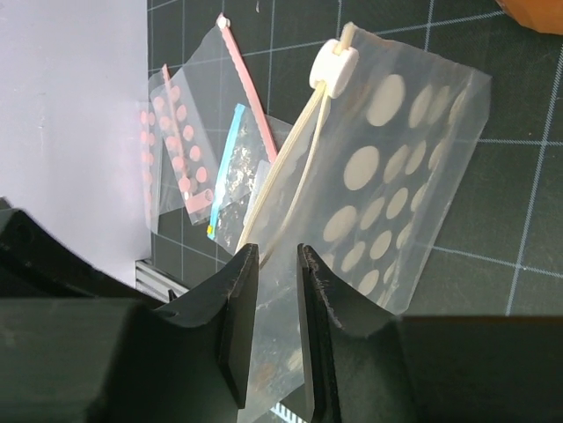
the depth at point column 201, row 154? Roughly is fine.

23 inches.

closer one? point column 108, row 375 / point column 539, row 110

Point column 108, row 375.

Point column 184, row 100 closer than point column 247, row 144?

No.

How far is point column 356, row 223 from where the picture was taken? Roughly is fine.

9 inches.

